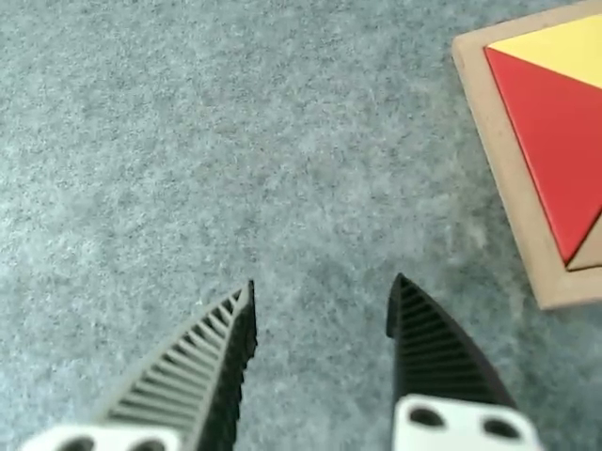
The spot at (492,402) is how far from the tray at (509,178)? Going straight from the tray at (509,178) to the spot at (492,402) covers 9.7 cm.
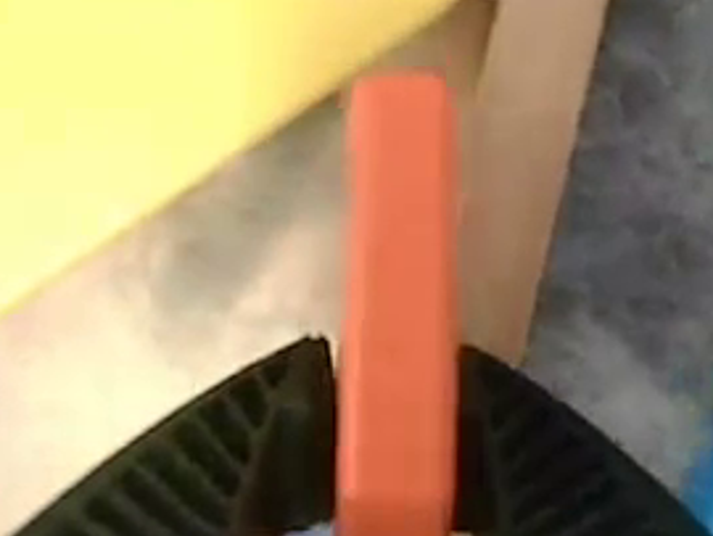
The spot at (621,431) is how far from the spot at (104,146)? Going straight from the spot at (104,146) to the spot at (621,431) covers 6.7 cm.
